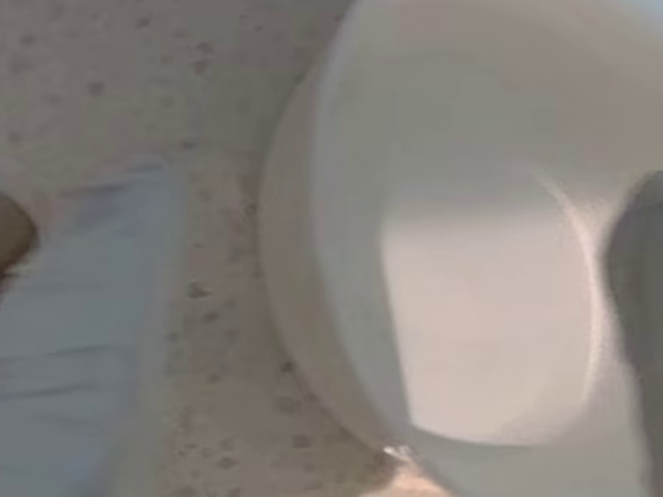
1. Depth reading at the spot at (210, 300)? (in millimetres)
230 mm.
2. How far away from the viewer does the spot at (246, 496) sit? (in millimetres)
229 mm.
3. How far is the spot at (20, 82) from the spot at (379, 483)? (in millimetres)
119 mm.
4. How far is the spot at (46, 184) to the spot at (246, 496)? (in millimetres)
79 mm.
